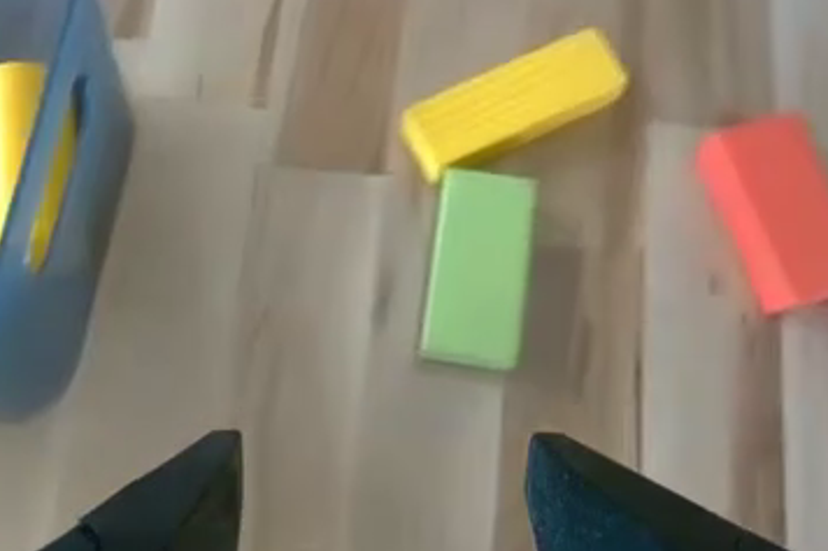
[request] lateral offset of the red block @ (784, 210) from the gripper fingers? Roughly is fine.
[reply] right 5 inches
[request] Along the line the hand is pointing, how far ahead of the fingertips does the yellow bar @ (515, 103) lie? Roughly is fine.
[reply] 6 inches
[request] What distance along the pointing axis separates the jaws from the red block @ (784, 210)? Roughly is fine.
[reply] 5 inches
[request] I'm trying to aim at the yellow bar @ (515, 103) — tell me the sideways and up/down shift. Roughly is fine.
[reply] right 2 inches / up 2 inches
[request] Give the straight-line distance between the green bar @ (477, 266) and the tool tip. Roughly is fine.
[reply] 5 inches
